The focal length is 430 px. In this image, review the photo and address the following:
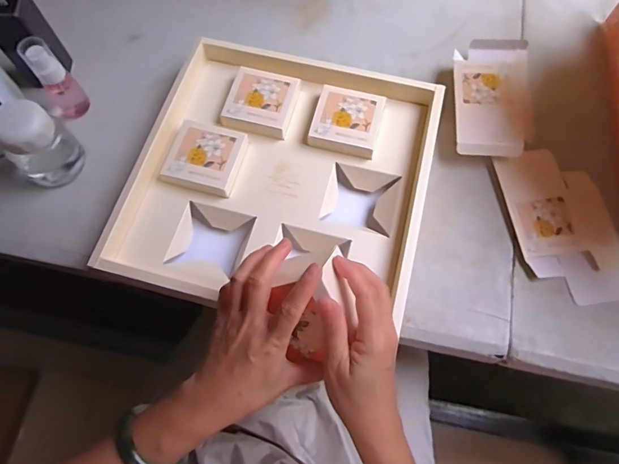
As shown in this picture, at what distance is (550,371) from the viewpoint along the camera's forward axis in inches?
19.42

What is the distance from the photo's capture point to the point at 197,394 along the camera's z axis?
0.357 meters

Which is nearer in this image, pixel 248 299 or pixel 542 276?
pixel 248 299

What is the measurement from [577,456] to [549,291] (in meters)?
0.806

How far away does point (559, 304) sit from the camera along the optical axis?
515 mm

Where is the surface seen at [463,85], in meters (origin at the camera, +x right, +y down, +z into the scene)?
(0.210, -0.200, 0.584)

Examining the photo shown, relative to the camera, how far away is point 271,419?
57.5 centimetres

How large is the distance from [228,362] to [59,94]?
0.487 metres

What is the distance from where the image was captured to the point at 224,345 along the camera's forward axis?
365 millimetres

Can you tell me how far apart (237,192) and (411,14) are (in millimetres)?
433

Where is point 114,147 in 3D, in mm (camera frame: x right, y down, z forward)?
(-280, -122, 613)

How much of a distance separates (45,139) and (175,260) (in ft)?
0.685

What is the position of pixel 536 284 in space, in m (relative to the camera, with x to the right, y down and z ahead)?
(0.277, 0.064, 0.521)

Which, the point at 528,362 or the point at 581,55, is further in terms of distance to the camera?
the point at 581,55

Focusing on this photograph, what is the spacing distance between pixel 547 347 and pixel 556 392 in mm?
891

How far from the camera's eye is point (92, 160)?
60.4 cm

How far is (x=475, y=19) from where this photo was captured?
689mm

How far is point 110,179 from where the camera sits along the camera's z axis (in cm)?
60.3

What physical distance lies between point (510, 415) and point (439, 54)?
3.095ft

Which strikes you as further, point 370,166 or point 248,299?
point 370,166

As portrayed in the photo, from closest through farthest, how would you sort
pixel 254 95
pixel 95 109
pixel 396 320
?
pixel 396 320 → pixel 254 95 → pixel 95 109

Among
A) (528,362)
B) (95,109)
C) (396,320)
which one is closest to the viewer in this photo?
(396,320)

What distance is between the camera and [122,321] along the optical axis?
1282 mm
